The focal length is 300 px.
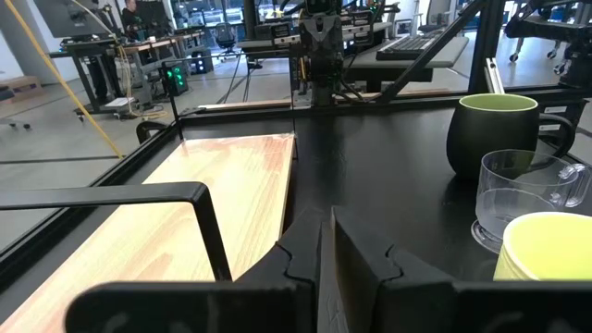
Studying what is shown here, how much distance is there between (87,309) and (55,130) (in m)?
4.767

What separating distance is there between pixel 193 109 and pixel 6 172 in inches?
121.44

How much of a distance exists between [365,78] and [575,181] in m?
0.759

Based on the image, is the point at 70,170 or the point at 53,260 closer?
the point at 53,260

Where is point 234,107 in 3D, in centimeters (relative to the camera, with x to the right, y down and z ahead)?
(-17.2, -16.6, 80.7)

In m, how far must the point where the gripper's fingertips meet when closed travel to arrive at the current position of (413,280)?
0.054

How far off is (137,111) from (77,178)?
1724 millimetres

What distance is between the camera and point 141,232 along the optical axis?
305 mm

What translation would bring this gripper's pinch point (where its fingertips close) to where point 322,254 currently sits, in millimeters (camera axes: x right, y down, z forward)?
(15, 71, 205)

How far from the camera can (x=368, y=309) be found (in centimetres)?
6.7

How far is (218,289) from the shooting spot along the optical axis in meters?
0.035

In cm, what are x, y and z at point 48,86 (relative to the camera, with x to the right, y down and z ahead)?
(-418.6, -139.2, 496.1)

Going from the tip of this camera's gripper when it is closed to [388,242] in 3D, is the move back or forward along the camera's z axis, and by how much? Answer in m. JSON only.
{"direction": "back", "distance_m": 0.035}

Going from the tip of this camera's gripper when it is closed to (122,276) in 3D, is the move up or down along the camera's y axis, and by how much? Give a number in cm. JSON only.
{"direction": "down", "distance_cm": 7.1}

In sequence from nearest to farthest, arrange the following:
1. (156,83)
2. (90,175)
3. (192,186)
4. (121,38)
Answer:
(192,186)
(90,175)
(121,38)
(156,83)

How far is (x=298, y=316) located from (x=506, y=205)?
1.020 feet

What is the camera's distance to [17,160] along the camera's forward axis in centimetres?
294.3

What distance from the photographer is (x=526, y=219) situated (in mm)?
216

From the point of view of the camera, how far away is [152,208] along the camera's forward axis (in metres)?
0.346

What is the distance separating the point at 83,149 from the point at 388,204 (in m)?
3.541

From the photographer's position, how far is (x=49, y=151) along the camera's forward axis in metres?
3.103

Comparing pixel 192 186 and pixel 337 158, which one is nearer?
pixel 192 186

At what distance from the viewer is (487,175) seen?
28.1cm

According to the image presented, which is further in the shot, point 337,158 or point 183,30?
point 183,30

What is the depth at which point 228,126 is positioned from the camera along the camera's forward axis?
2.362 ft

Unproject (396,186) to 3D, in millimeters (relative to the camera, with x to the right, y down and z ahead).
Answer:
(137, 24, 420)

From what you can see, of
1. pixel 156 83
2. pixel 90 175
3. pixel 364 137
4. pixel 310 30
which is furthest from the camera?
pixel 156 83
